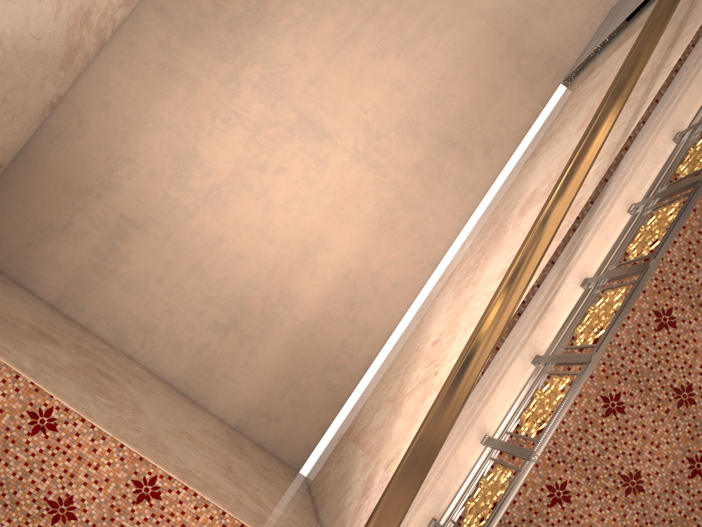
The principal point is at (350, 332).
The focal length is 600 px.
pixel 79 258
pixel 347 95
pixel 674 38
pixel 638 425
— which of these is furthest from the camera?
pixel 347 95

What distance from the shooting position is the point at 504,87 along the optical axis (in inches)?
250

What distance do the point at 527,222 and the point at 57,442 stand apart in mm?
3138

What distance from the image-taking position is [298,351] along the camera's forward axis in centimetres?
590

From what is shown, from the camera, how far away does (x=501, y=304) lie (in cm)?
269

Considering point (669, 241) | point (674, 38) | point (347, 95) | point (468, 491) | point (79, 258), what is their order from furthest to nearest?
1. point (347, 95)
2. point (79, 258)
3. point (674, 38)
4. point (468, 491)
5. point (669, 241)

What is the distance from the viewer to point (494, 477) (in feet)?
7.99

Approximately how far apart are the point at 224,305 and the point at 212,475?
2.74 meters

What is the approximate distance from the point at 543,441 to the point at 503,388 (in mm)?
567

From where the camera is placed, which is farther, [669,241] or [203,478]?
[203,478]

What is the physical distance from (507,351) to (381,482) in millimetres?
1027

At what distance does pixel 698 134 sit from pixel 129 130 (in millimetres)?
4937

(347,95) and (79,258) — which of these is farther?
(347,95)

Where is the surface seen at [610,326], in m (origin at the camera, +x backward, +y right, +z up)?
(-2.36, 1.01, 0.03)

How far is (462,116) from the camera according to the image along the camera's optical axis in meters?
6.26

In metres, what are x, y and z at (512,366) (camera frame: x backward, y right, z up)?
(-2.80, 0.75, -0.15)

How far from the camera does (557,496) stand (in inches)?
120

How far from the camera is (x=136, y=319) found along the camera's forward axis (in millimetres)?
5729

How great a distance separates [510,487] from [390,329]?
3822 mm

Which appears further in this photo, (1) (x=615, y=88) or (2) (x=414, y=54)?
(2) (x=414, y=54)

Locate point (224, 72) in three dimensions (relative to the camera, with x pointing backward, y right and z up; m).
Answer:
(-5.98, -1.25, 2.58)

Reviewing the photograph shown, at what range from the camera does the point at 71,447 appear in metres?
2.77

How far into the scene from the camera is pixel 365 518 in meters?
3.18
